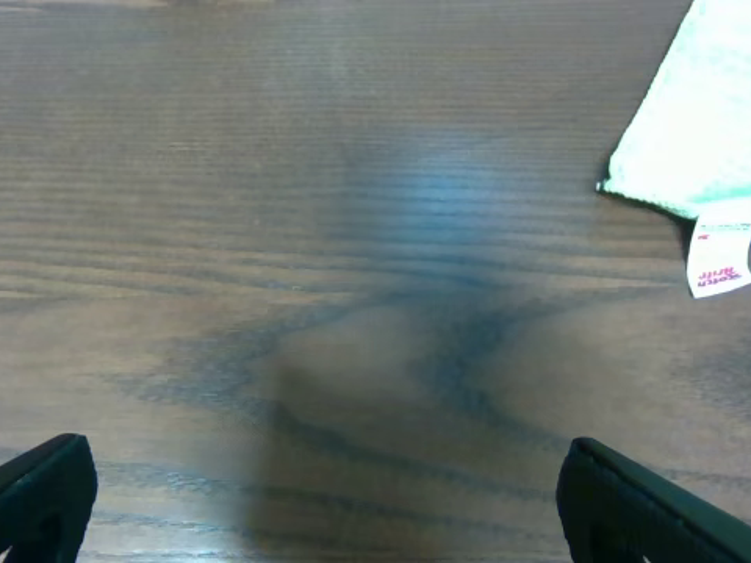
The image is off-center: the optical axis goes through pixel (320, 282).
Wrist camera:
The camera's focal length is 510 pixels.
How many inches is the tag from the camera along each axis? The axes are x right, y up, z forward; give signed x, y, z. (6.5, 0.1, 8.2)
